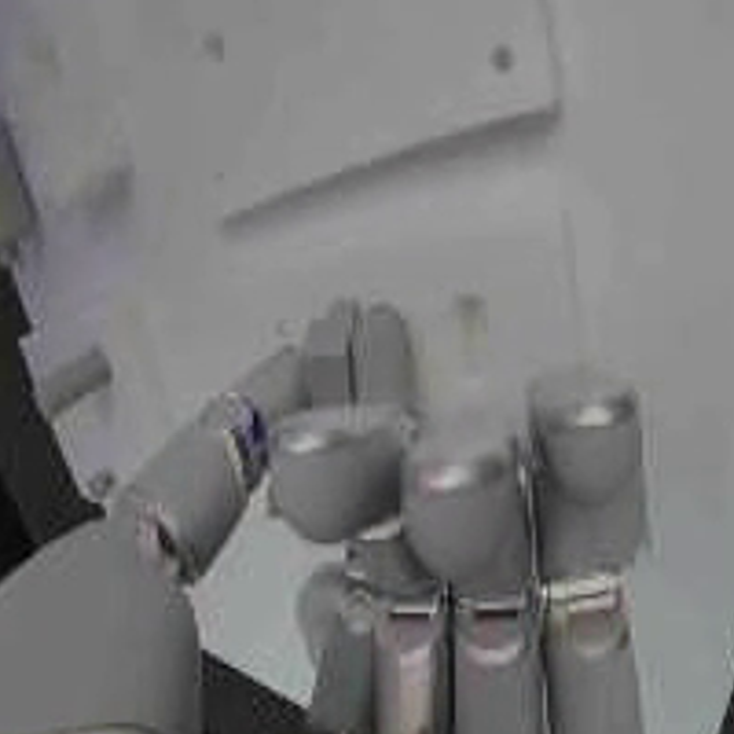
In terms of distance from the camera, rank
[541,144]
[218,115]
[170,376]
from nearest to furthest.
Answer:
[541,144] → [218,115] → [170,376]

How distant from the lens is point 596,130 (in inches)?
4.05

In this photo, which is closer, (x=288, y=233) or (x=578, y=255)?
(x=578, y=255)

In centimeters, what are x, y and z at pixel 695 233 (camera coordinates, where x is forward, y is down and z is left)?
(9.8, -2.5, -7.2)

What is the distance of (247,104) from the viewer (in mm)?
138

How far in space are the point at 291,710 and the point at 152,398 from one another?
0.194 m

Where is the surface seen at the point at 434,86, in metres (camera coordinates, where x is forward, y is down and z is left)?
(0.111, -0.052, -0.016)

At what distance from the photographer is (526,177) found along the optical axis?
11.5 cm

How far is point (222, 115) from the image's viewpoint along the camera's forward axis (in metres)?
0.144

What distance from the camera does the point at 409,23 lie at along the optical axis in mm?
108

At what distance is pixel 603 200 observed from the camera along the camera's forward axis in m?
0.107

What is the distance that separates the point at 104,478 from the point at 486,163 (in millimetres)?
244

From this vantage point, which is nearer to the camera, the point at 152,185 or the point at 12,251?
the point at 152,185

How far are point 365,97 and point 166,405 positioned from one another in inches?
5.92

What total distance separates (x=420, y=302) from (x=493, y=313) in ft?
0.064

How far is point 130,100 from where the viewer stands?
168mm

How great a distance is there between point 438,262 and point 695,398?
0.068 meters

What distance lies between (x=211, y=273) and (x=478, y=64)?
11.3cm

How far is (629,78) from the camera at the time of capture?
9.6cm

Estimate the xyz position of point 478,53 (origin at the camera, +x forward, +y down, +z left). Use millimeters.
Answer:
(103, -55, -25)

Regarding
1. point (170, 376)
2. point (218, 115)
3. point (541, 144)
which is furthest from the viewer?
point (170, 376)

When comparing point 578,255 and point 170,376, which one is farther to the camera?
point 170,376

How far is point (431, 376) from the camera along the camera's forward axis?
136mm
